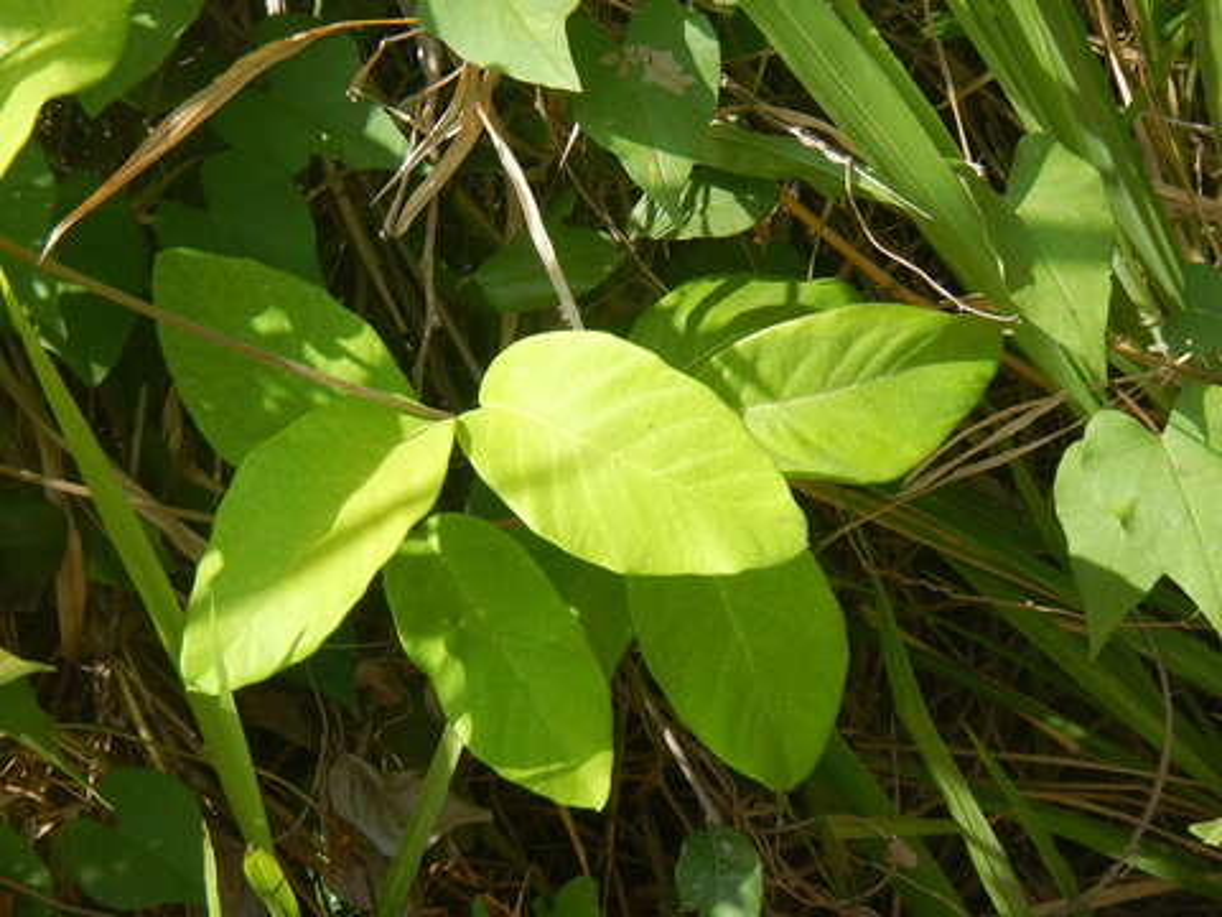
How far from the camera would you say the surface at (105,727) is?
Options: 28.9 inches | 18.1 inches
28.9 inches
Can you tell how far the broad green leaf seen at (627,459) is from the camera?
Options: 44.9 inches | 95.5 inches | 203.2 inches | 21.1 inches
21.1 inches
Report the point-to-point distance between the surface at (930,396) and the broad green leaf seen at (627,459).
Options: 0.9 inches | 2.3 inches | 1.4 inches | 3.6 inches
3.6 inches
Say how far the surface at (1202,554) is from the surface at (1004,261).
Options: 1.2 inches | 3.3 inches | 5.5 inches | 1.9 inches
3.3 inches
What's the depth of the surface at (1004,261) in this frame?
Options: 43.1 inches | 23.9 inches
23.9 inches
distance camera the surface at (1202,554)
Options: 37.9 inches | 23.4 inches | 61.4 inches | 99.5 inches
23.4 inches
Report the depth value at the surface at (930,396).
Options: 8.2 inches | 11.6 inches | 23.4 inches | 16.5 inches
23.4 inches
